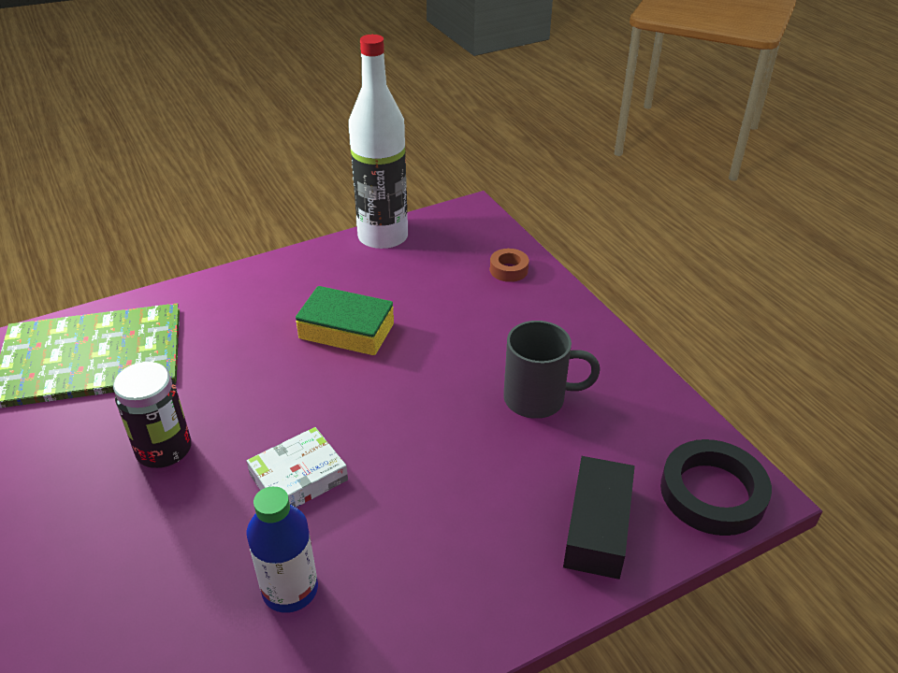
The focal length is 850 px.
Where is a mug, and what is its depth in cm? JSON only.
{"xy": [541, 379], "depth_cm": 96.4}
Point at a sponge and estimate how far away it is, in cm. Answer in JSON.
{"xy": [345, 320], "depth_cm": 108.3}
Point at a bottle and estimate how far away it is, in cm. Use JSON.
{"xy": [282, 551], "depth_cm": 75.3}
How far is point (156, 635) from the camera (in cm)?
79.7
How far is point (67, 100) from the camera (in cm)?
315.3
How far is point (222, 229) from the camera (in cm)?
252.2
